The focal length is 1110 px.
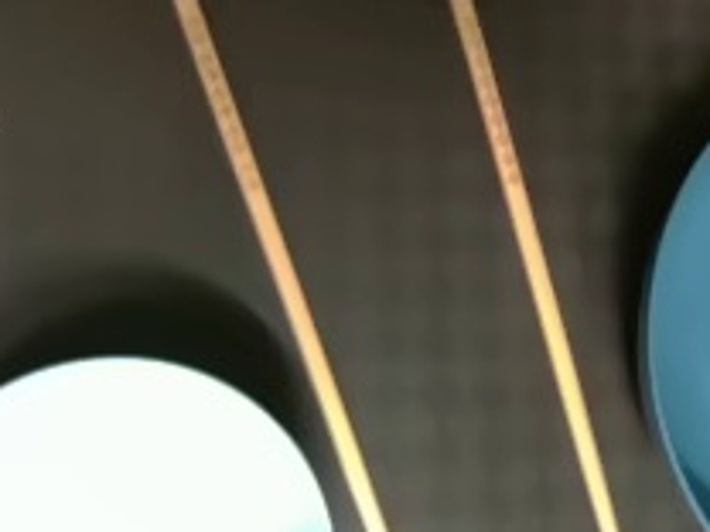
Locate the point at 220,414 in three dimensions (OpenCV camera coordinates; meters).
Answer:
(-0.036, 0.041, 0.319)

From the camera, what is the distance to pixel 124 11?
366 millimetres

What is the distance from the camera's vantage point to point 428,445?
0.368m

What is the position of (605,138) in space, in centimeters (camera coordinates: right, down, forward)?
(9.0, -4.6, 38.9)

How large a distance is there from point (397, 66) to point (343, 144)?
0.111 ft

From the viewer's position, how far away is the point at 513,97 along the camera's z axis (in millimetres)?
385

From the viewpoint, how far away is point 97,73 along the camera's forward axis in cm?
36.2

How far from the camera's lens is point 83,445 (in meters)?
0.337

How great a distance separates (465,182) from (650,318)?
0.078 meters

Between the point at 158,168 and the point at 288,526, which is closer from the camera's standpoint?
the point at 288,526

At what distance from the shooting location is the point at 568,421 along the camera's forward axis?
377mm

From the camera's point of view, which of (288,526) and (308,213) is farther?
(308,213)

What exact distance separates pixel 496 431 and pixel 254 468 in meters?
0.089

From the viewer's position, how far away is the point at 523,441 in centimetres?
37.3

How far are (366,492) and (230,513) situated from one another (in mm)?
48

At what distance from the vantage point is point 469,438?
1.216 ft

